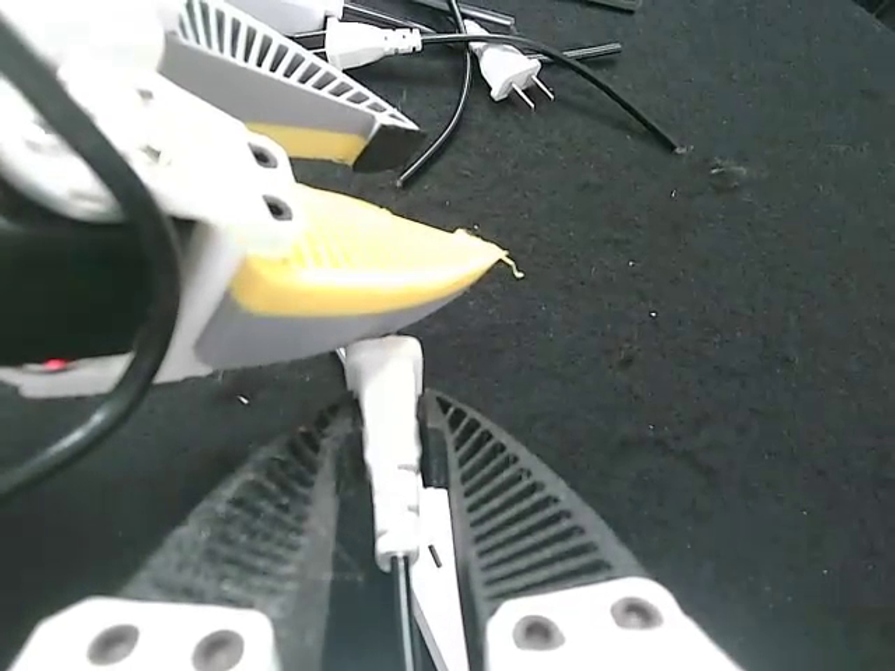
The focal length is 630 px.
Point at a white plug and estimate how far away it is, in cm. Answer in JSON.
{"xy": [385, 385], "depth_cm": 11.3}
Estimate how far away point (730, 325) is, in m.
0.24
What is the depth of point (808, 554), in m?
0.21
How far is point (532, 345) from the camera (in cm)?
22.5
